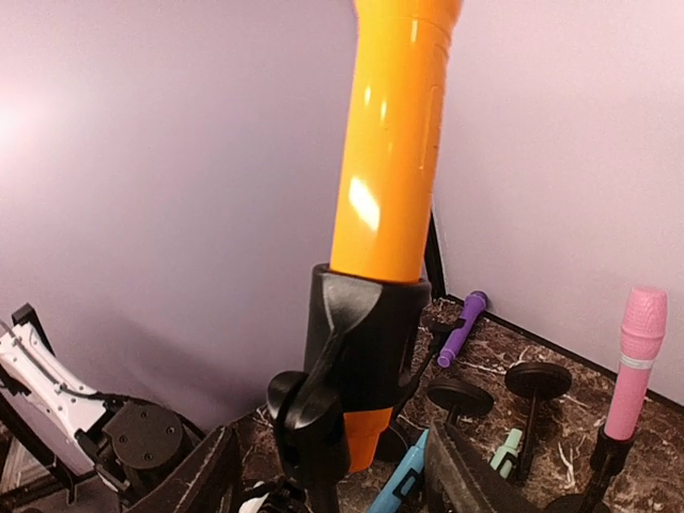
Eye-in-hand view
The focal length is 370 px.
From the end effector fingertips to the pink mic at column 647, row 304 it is 297 millimeters.
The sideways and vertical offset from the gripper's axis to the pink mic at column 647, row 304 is 264 millimeters to the right and 46 millimeters down.
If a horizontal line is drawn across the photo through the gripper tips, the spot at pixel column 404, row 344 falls above it.
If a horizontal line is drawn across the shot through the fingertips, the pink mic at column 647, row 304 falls above it.
